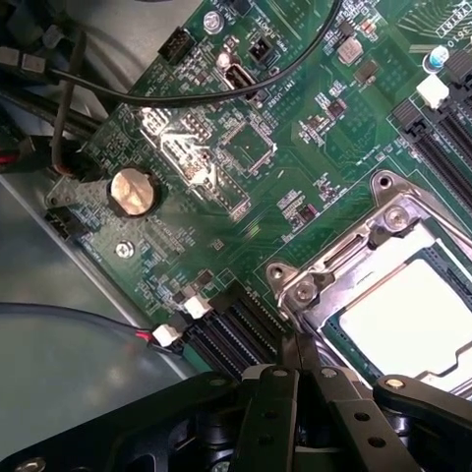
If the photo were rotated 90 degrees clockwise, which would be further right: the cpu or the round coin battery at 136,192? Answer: the round coin battery
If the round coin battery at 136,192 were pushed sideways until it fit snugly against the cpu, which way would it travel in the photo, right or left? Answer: right
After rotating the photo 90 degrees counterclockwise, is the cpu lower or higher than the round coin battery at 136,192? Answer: higher
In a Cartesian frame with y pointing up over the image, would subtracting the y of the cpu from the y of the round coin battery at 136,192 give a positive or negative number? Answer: positive
